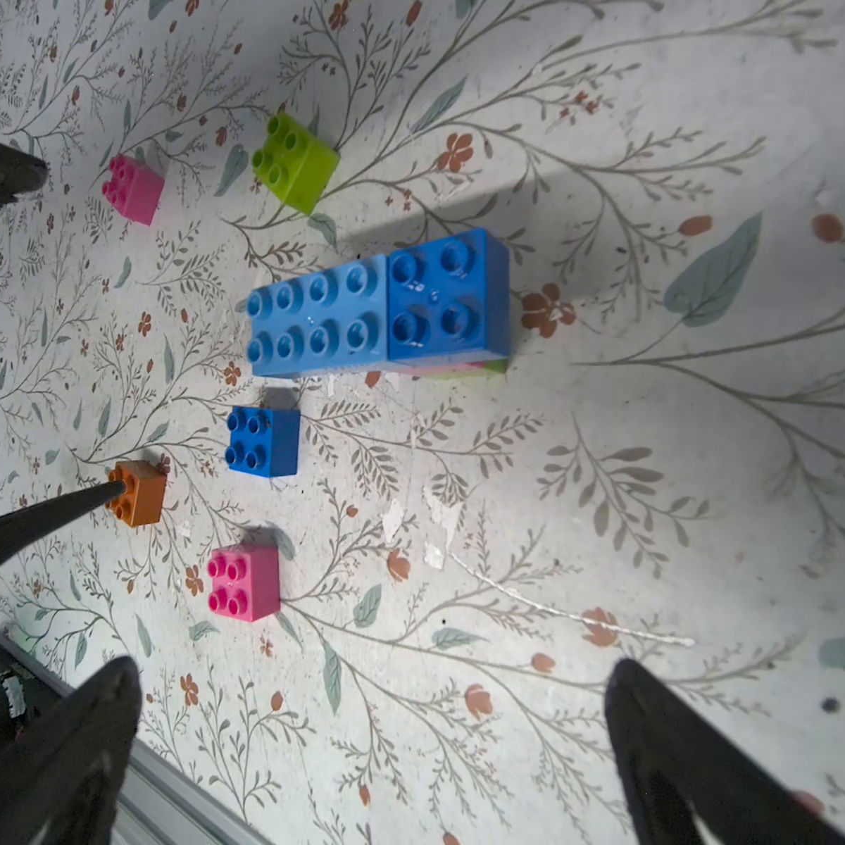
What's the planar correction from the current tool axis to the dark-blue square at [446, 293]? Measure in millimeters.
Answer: right 18 mm; up 56 mm
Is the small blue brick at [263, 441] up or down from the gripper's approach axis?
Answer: down
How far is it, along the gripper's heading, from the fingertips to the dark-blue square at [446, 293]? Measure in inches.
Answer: 2.9 in
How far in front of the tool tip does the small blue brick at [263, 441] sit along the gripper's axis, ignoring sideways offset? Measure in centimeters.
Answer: 14.1 cm
